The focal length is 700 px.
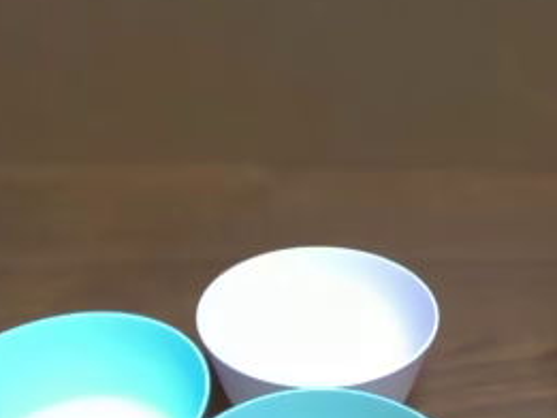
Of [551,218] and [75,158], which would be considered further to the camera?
[75,158]

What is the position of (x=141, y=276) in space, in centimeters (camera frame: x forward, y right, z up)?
(46.8, -8.8, -4.5)

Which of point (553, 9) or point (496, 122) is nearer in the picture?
point (553, 9)

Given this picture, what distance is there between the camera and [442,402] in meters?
0.345

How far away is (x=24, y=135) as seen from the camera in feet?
2.090

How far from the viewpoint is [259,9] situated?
568 millimetres

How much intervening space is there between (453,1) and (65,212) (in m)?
0.346

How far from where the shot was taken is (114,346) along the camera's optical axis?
34.5 cm

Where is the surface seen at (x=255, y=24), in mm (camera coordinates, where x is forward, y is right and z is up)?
(574, -17, 147)

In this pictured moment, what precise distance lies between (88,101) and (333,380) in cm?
36.4

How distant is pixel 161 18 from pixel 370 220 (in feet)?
0.769

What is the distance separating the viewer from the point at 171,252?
0.493 meters

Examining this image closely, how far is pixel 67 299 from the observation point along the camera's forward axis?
445 mm

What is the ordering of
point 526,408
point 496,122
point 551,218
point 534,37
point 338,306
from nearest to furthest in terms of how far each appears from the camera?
point 526,408
point 338,306
point 551,218
point 534,37
point 496,122

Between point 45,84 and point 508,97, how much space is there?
1.282 ft

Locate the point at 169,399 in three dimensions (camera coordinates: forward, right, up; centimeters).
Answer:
(33.3, -5.1, -9.1)

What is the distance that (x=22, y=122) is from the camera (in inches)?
24.88

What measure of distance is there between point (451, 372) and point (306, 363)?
79mm

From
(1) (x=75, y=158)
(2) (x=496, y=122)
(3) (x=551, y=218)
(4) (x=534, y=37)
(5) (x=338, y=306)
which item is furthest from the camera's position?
(1) (x=75, y=158)

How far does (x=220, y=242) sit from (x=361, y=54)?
7.92 inches

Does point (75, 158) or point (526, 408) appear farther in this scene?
point (75, 158)

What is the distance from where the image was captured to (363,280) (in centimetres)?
38.7

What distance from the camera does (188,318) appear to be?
420mm
